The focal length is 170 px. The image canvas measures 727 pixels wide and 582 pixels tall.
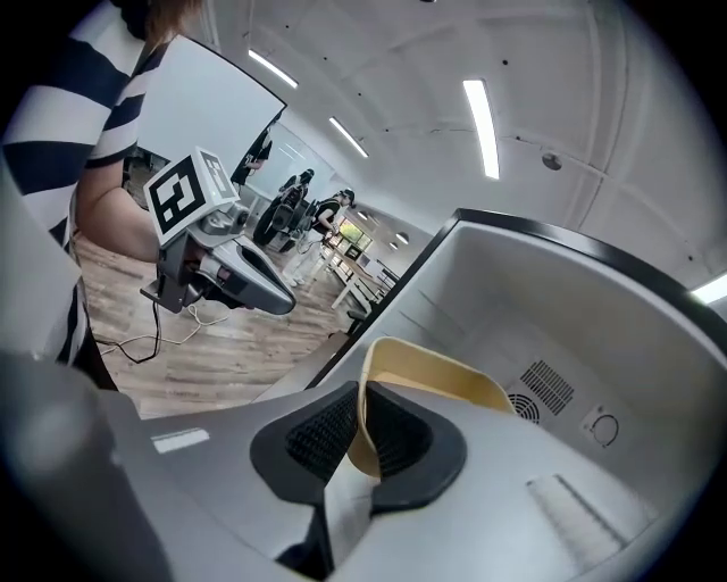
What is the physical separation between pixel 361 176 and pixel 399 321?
17.581 ft

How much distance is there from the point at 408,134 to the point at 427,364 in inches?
173.56

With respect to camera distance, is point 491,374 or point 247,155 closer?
point 491,374

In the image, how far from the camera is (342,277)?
172.21 inches

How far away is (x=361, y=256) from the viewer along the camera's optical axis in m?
3.300

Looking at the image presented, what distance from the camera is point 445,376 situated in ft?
0.506

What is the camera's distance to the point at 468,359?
0.304m

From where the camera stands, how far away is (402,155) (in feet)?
11.312

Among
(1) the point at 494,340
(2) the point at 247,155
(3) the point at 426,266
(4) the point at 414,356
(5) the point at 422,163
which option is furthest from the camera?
(5) the point at 422,163

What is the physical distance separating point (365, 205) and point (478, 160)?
10.058 ft

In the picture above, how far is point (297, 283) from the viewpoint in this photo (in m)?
2.748

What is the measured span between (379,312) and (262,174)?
509.9 centimetres

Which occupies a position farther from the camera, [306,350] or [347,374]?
[306,350]

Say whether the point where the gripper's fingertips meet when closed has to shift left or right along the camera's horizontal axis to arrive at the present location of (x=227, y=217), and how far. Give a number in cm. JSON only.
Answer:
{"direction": "left", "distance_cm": 12.8}

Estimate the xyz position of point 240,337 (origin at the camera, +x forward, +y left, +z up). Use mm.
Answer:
(1202, 1007, -361)

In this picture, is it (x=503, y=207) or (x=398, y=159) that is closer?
(x=503, y=207)

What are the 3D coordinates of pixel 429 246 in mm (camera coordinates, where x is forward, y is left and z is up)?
(241, -98, 69)

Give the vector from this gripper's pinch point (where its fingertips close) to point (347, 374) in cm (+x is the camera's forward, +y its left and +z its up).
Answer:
(17.5, 2.2, -8.9)

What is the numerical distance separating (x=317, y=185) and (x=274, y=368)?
4.826 m

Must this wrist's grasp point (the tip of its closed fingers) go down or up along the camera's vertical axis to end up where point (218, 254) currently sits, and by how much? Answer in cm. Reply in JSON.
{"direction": "up", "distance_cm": 8.7}

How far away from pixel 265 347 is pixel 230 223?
1.471 metres

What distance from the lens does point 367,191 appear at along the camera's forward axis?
460.4 centimetres

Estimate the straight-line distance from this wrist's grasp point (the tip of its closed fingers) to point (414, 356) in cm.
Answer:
7.3

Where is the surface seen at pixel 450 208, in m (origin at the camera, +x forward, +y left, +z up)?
(2.999, -1.715, 1.671)

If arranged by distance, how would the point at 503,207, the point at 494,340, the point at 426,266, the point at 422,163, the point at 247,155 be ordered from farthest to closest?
the point at 422,163, the point at 503,207, the point at 247,155, the point at 494,340, the point at 426,266

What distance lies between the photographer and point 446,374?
154 mm

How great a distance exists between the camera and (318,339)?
6.347 ft
